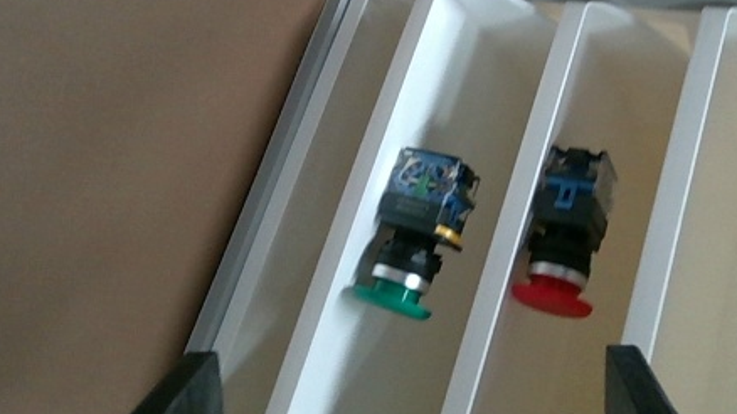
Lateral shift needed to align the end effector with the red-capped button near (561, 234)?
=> 5.9 cm to the right
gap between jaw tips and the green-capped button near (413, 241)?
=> 14.6 cm
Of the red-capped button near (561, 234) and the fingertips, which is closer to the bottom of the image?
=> the fingertips
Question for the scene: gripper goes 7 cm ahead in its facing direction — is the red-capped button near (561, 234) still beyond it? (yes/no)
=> yes
